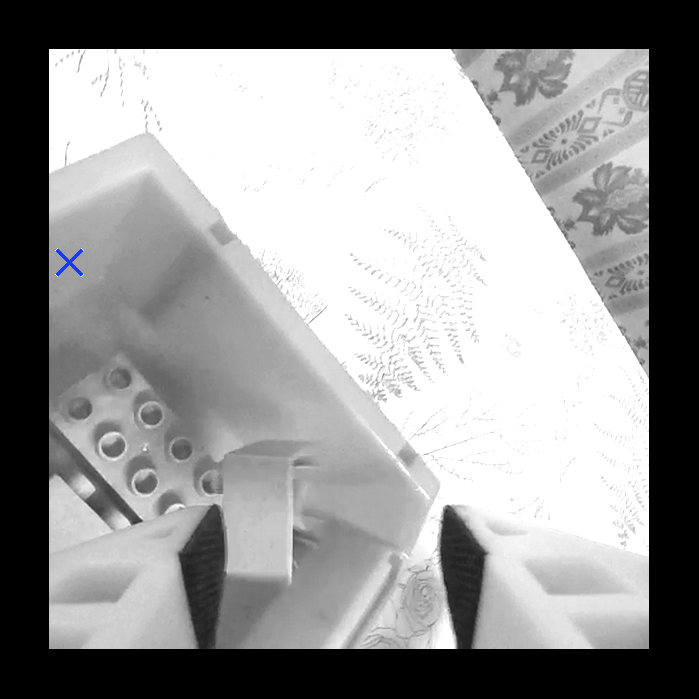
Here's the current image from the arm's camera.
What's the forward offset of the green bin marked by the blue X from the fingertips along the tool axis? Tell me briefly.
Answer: The green bin marked by the blue X is 7.2 centimetres ahead.
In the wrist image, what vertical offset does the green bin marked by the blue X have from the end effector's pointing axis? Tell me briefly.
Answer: Offset is 3.2 centimetres up.
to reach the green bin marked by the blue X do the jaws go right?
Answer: no
